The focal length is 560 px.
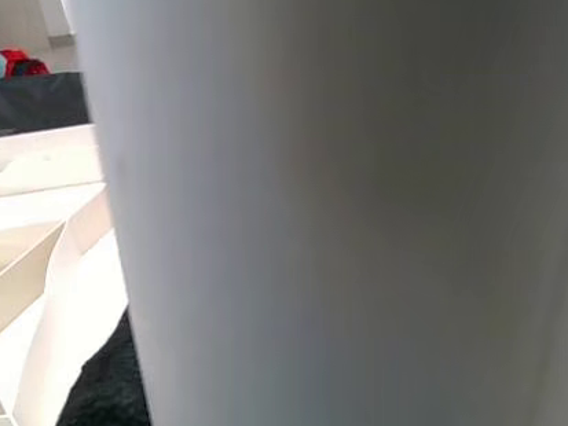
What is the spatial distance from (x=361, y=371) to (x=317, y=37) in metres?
0.030

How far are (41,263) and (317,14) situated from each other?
0.364m

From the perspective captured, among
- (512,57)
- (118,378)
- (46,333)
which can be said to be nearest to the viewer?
(512,57)

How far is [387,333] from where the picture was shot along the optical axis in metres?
0.050

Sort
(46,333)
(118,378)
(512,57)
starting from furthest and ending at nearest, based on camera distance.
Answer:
(46,333) > (118,378) > (512,57)

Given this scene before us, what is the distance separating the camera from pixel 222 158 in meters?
0.046

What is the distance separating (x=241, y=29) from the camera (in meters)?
0.042

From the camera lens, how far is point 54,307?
1.072 ft

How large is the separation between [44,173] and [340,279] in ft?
1.585

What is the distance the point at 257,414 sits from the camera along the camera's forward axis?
56mm

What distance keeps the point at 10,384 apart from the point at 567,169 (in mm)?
305

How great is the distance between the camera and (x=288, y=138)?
0.145 feet

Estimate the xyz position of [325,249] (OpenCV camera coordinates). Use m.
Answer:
(0.003, 0.003, 0.047)

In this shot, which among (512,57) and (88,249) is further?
(88,249)

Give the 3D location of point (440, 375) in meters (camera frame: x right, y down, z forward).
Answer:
(0.015, 0.015, 0.052)

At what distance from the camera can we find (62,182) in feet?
1.559

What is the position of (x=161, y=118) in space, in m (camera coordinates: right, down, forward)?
(-0.010, -0.008, 0.047)

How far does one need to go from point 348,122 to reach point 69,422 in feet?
0.163

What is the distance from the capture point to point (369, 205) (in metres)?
0.045

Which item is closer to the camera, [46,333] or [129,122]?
[129,122]

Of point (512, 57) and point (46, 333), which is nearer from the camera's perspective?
point (512, 57)

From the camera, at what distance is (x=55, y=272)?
0.351 metres
